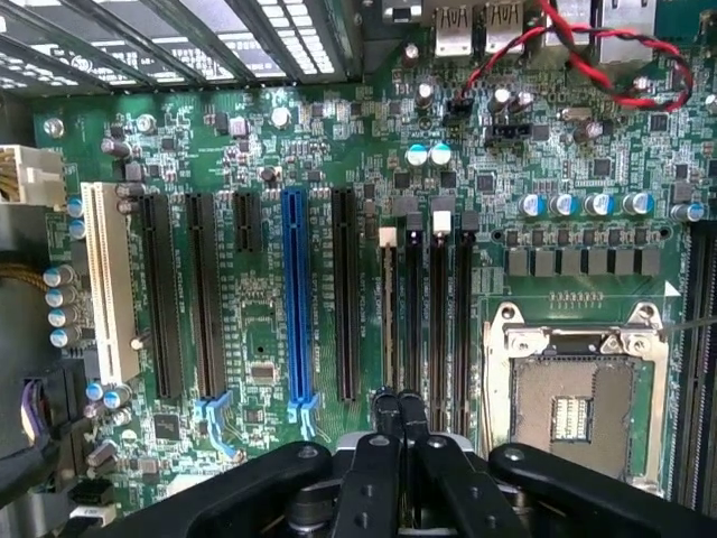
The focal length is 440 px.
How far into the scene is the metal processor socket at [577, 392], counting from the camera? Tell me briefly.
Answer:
Around 18.6 cm.
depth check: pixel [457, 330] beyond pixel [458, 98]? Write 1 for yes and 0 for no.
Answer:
1
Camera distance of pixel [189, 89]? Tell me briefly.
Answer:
Around 18.3 cm.
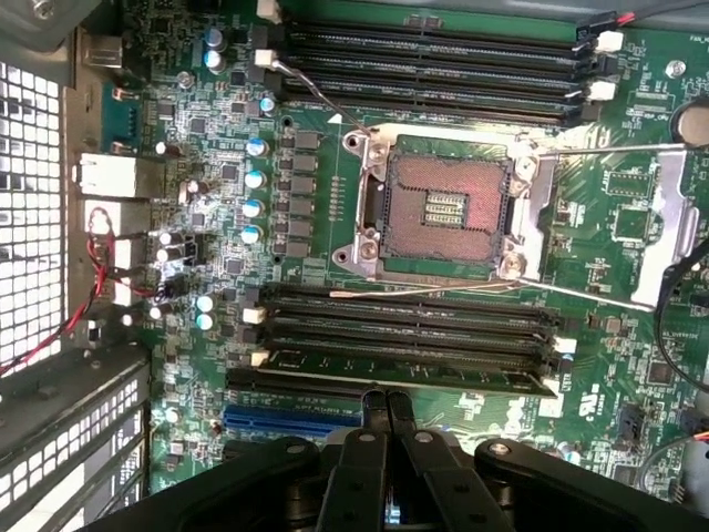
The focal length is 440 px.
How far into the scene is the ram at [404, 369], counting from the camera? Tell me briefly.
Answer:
Around 21.0 cm.
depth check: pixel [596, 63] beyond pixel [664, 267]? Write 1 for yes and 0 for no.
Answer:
1
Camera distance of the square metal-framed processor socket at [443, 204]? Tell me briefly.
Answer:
Around 21.1 cm.
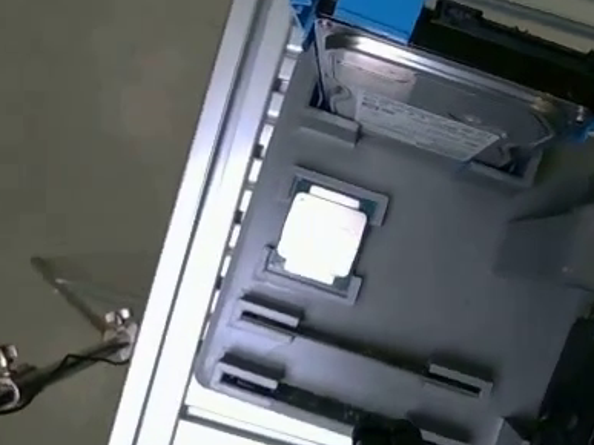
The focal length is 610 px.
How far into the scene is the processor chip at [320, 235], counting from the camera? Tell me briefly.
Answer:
Around 33.0 cm.
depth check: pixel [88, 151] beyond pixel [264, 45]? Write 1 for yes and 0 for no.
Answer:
1
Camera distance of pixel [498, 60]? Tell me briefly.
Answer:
Around 19.5 cm.
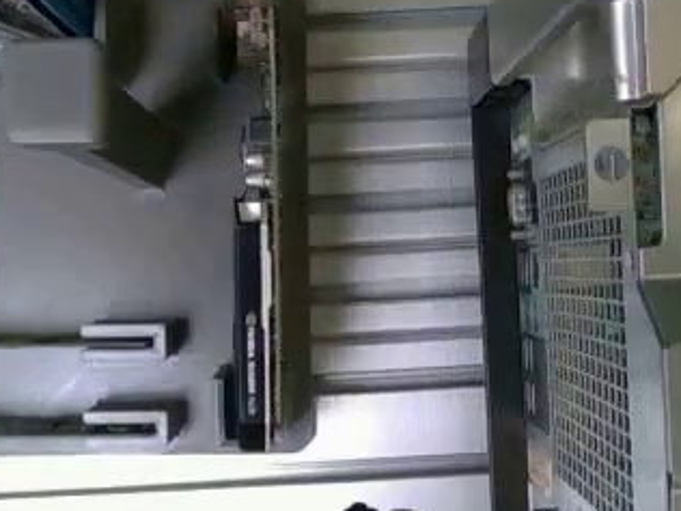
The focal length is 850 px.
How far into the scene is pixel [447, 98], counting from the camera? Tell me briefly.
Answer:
Around 38.0 cm.
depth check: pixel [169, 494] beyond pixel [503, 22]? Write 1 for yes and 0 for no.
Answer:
1
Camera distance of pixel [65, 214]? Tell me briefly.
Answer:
Around 36.6 cm.
